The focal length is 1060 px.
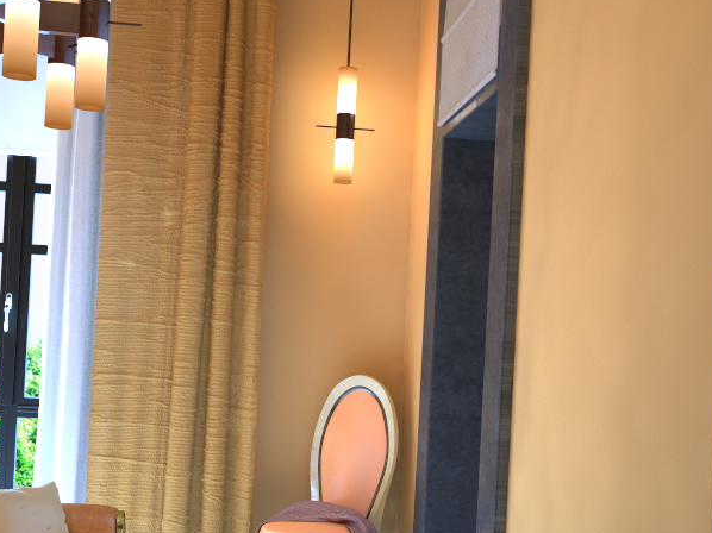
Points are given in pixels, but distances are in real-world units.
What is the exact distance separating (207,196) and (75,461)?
4.40 ft

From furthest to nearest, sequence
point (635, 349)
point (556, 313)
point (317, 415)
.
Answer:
point (317, 415) > point (556, 313) > point (635, 349)

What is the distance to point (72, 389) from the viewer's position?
4.74m

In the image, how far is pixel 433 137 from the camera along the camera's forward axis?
15.0 feet

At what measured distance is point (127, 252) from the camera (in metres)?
4.83

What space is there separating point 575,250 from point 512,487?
83 centimetres

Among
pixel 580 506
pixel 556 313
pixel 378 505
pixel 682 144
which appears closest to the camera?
pixel 682 144

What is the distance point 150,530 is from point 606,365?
2.91m

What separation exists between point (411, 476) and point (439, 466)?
1.71ft

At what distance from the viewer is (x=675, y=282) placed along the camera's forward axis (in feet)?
7.04

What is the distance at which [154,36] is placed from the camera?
4902 mm

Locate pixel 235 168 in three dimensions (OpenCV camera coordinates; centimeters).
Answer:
(-55, -45, 485)

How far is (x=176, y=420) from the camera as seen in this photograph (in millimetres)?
4733

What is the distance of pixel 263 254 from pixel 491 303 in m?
1.71

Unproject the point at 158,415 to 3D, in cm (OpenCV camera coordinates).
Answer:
(-90, 69, 481)

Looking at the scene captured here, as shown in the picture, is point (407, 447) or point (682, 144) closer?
point (682, 144)

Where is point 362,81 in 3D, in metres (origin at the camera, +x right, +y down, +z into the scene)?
(0.03, -0.89, 5.17)

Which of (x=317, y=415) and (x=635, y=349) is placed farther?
(x=317, y=415)

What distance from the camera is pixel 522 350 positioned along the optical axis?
3.18 m

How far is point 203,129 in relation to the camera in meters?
4.83

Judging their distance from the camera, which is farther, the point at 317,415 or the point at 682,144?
the point at 317,415

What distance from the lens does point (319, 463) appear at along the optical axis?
16.1 ft

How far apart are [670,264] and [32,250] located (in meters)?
3.72
